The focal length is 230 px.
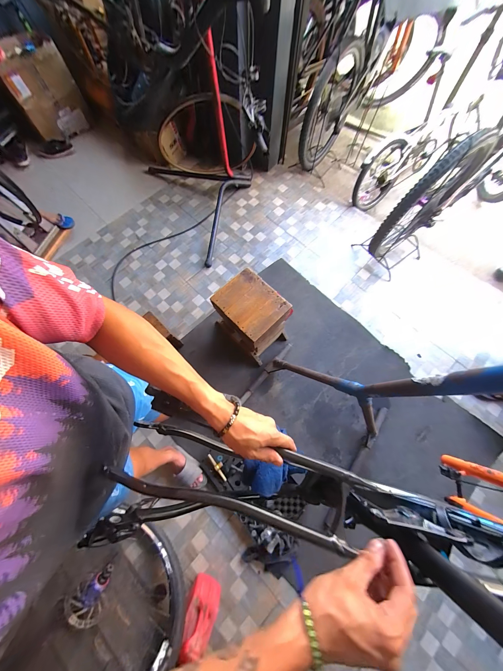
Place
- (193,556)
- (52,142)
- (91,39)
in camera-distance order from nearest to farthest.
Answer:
1. (193,556)
2. (91,39)
3. (52,142)

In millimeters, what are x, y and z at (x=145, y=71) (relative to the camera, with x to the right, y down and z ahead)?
(-510, -1274, 1120)

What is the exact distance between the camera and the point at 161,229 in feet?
5.997

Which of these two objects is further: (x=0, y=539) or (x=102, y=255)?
(x=102, y=255)

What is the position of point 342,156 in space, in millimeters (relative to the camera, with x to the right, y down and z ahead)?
(828, -1628, 2114)

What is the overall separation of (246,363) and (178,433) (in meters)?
1.007

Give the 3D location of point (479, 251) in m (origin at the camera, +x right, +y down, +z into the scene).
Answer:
(1.714, -0.633, 1.747)

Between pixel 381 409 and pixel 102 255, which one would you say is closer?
pixel 381 409

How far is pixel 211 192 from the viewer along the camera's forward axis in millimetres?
1848

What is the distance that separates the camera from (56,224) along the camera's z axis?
1673mm

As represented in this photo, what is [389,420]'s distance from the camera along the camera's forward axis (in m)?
1.355

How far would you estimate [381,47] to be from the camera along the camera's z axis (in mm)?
1665

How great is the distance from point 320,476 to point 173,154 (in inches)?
88.87

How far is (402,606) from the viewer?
0.799ft

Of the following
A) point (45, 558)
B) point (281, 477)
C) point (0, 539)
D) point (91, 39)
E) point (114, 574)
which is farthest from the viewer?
point (91, 39)

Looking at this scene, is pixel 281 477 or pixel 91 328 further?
pixel 281 477

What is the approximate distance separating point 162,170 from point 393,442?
8.235 ft

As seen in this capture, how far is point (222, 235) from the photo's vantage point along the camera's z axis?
1.786m

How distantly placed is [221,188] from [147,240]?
690mm

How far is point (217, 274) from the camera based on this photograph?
5.527 ft

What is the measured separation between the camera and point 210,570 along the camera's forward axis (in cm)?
113.3

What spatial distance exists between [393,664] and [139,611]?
1.284m

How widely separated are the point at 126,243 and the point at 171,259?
15.82 inches
